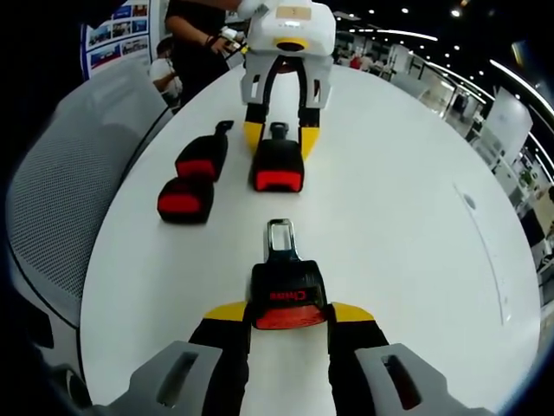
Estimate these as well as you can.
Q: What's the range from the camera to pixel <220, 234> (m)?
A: 0.158 m.
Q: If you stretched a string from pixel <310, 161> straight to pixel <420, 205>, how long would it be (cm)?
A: About 16.4 cm, straight-line.
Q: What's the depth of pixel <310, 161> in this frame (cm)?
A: 22.6 cm or so.
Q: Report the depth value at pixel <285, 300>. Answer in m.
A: Depth: 0.102 m.
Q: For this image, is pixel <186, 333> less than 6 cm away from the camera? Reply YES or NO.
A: NO.
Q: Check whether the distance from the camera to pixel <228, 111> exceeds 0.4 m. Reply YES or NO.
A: NO.
